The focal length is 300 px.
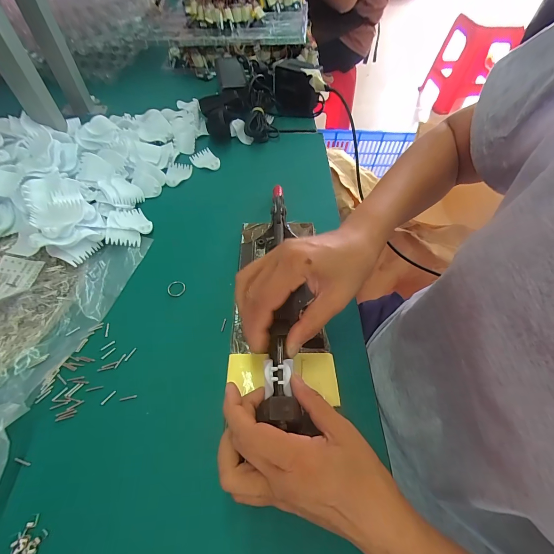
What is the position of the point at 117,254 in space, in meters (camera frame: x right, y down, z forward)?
(-0.202, -0.029, 0.379)

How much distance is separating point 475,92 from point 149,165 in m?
2.512

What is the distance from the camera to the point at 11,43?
0.368 metres

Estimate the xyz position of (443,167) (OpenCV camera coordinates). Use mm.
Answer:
(181, -119, 326)

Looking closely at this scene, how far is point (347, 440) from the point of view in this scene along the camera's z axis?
0.740ft

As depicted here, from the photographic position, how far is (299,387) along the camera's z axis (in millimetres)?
261

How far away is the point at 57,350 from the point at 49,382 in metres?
0.034

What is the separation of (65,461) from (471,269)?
0.372m

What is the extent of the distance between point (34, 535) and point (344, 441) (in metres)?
0.251

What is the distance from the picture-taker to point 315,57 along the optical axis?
2.259 feet

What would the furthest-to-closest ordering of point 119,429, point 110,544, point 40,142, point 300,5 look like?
point 300,5 > point 40,142 > point 119,429 > point 110,544

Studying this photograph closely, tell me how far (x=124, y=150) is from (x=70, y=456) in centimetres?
38.8

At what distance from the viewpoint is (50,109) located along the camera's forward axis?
428 millimetres

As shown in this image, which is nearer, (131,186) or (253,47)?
(131,186)

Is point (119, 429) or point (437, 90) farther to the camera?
point (437, 90)

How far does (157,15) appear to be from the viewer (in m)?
0.647

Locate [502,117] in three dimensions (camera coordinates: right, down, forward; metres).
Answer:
(0.207, -0.146, 0.273)

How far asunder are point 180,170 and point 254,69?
0.229 m

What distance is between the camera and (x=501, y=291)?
7.91 inches

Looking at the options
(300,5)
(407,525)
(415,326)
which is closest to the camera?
(407,525)

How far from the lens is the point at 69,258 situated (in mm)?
351

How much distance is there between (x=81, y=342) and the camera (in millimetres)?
319
